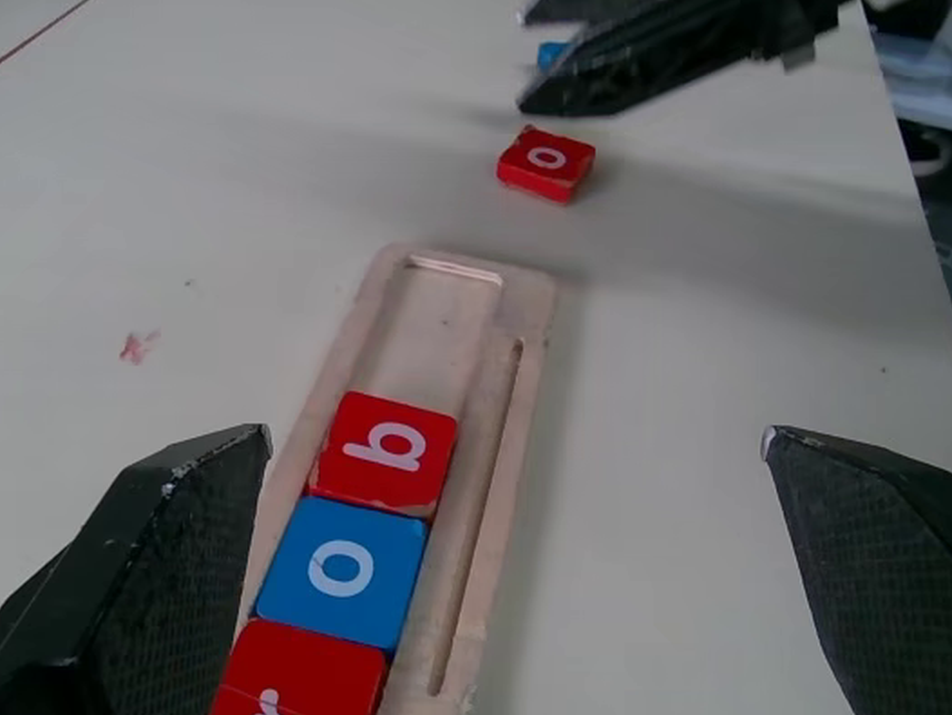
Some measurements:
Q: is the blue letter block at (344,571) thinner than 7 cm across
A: Yes
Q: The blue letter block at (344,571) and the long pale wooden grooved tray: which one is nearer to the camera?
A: blue letter block
